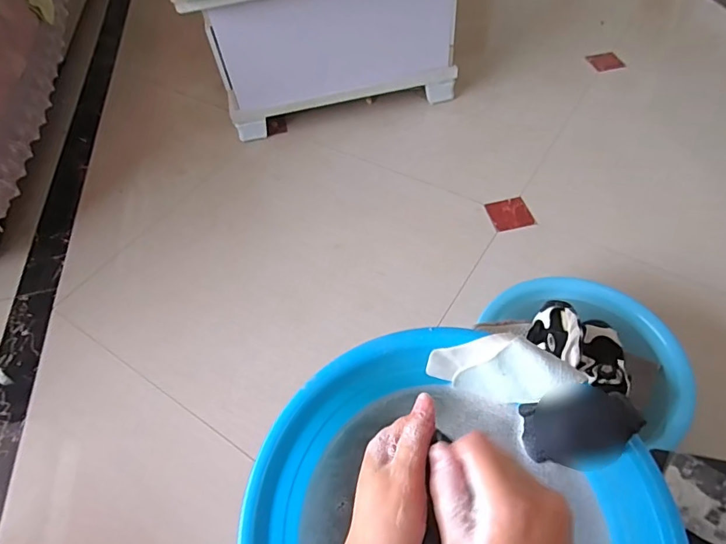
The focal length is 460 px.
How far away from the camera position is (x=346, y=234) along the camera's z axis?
1150 millimetres

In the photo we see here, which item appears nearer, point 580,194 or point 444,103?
point 580,194

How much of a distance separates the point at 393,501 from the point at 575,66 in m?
1.548

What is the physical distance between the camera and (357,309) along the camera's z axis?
1022mm

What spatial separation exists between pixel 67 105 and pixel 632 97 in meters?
1.756

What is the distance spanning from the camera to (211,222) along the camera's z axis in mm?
1189

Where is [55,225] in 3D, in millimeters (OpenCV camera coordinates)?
(-827, -125, 1239)

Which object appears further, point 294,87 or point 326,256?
point 294,87

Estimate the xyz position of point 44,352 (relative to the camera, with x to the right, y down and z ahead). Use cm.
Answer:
(-70.0, 17.7, 101.5)

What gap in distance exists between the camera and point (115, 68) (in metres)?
1.704

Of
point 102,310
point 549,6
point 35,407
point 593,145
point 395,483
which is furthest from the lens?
point 549,6

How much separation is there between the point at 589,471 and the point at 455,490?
24.6 cm

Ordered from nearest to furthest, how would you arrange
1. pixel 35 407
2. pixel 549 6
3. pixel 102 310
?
1. pixel 35 407
2. pixel 102 310
3. pixel 549 6

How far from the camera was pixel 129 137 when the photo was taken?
1.479 meters

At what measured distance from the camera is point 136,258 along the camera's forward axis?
3.688 feet

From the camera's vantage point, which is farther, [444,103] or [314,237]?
[444,103]

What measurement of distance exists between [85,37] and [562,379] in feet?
6.643

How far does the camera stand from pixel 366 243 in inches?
44.58

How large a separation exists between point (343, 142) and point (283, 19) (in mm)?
358

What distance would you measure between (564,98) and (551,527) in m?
1.383

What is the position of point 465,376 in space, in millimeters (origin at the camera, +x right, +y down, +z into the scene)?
(114, 116, 513)

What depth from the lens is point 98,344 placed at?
99.7 cm

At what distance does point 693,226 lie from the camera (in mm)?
1121
